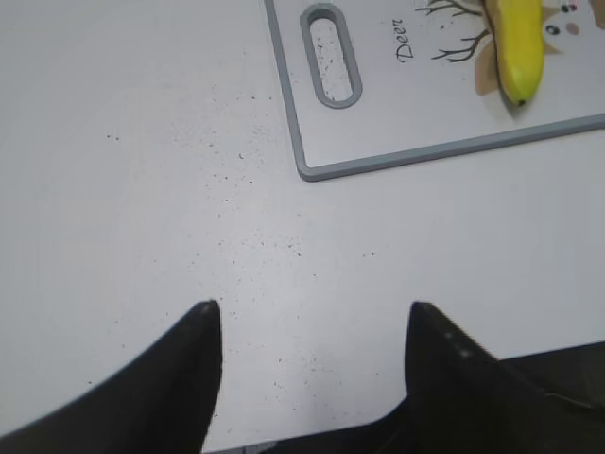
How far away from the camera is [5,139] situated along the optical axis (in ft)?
1.351

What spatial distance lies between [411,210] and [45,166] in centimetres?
30.9

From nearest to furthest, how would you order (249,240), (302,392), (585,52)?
(302,392)
(249,240)
(585,52)

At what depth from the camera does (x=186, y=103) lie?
41.3 centimetres

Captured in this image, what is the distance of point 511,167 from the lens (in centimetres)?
37.3

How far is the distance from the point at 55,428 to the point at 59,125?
406 mm

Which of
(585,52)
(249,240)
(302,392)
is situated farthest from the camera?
(585,52)

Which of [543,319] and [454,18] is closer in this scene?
[543,319]

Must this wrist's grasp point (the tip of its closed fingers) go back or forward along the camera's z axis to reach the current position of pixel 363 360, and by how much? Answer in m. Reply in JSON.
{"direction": "forward", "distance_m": 0.210}

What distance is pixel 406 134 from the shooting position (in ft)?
1.266

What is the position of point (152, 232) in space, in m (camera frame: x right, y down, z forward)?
(-0.122, 0.015, 0.373)

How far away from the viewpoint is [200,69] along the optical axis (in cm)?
42.4

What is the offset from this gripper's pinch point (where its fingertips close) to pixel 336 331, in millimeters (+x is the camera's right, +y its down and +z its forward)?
(20, 53, 218)

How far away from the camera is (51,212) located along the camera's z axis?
385 millimetres

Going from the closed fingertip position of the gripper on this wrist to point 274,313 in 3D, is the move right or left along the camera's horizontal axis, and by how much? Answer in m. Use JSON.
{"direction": "left", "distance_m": 0.025}

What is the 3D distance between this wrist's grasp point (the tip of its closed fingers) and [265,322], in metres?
0.231

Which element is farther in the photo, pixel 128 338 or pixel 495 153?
pixel 495 153

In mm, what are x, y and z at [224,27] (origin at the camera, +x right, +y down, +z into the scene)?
(-76, -174, 438)

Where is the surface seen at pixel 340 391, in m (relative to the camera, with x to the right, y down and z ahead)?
(0.025, 0.123, 0.324)

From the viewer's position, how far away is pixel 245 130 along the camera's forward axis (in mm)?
400

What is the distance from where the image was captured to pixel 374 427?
0.314 metres

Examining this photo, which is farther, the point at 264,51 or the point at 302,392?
the point at 264,51

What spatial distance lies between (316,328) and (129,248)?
0.161 m

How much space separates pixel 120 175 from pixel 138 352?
0.147 m

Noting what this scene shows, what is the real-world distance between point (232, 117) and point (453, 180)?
0.635 feet

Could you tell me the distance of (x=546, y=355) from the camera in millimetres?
323

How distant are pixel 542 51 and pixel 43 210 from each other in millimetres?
426
